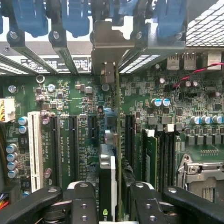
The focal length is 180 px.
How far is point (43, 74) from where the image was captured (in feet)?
0.626

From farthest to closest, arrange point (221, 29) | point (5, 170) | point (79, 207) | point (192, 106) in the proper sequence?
point (192, 106) → point (5, 170) → point (221, 29) → point (79, 207)

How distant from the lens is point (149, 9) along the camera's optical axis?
0.088 m

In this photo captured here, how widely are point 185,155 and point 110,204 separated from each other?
12.1cm

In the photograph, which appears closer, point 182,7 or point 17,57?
point 182,7

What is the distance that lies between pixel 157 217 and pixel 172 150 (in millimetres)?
143

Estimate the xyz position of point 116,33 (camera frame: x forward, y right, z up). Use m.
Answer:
(0.092, 0.002, 0.039)

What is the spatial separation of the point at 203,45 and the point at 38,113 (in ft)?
0.558

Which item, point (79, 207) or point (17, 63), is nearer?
point (79, 207)

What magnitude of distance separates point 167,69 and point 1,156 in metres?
0.197

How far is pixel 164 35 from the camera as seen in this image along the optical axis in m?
0.091

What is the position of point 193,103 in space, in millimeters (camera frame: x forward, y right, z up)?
(213, 91, 10)

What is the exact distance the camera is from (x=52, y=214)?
0.282ft

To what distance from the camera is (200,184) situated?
0.719 ft

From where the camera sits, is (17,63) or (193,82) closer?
(17,63)

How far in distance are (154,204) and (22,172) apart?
161mm

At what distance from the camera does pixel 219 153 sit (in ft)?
0.726

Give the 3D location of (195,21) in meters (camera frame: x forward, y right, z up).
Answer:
(0.114, 0.050, 0.055)

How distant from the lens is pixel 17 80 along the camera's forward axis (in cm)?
18.8

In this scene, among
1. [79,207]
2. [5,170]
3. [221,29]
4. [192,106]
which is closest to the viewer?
[79,207]

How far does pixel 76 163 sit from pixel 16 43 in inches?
5.72

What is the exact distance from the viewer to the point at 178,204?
0.301 ft

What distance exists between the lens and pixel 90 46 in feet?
0.652
